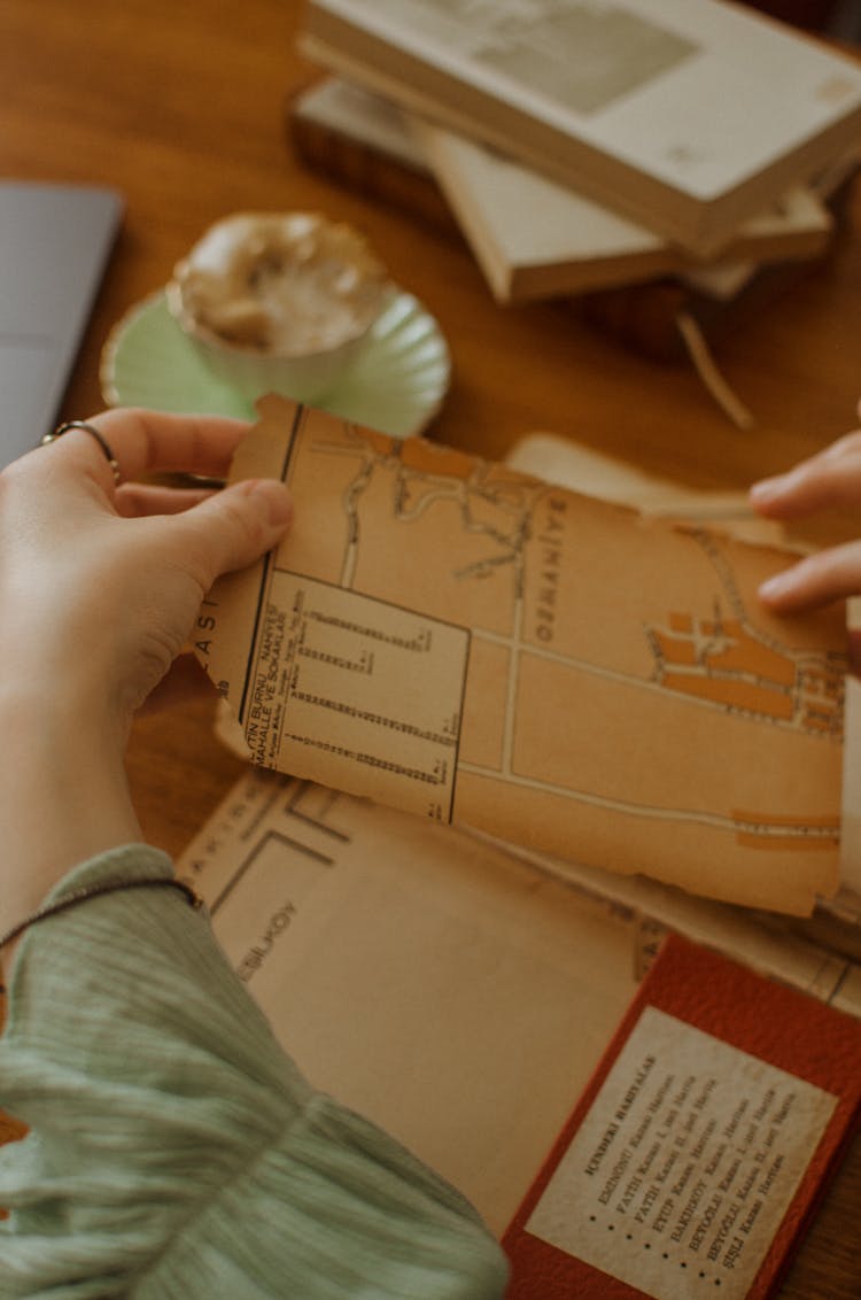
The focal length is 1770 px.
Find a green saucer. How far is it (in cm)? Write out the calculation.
Location: (357, 394)
Edge pixels: (102, 365), (448, 373)
Size in pixels = √((448 − 102)² + (373 − 365)²) = 346 px
Actual size ≈ 13.1 cm
Depth = focal length × actual size / size in pixels = 1770 × 13.1 / 346 = 67.0 cm
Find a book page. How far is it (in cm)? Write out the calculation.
Location: (533, 667)
Edge pixels: (237, 474), (839, 797)
Size in pixels = √((839 − 237)² + (797 − 474)²) = 683 px
Actual size ≈ 20.3 cm
Depth = focal length × actual size / size in pixels = 1770 × 20.3 / 683 = 52.6 cm
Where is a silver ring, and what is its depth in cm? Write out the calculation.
Location: (92, 434)
Edge pixels: (59, 425), (118, 465)
Size in pixels = √((118 − 59)² + (465 − 425)²) = 71 px
Actual size ≈ 2.2 cm
Depth = focal length × actual size / size in pixels = 1770 × 2.2 / 71 = 54.8 cm
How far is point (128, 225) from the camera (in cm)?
73.5
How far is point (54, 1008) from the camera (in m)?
0.444
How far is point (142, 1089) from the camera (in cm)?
43.7
